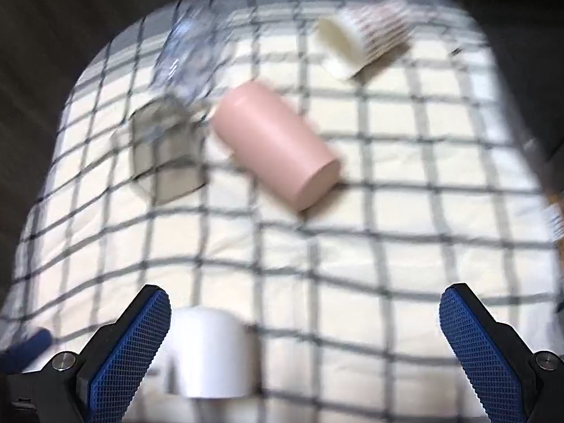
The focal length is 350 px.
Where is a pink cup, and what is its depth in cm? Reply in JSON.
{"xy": [272, 142], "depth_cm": 26.9}
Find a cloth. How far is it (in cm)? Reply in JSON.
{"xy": [366, 395], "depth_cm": 23.0}
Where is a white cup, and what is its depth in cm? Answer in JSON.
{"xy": [354, 36], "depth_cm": 30.8}
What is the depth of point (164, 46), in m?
0.348
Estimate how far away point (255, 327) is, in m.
0.265
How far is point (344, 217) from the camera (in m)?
0.296
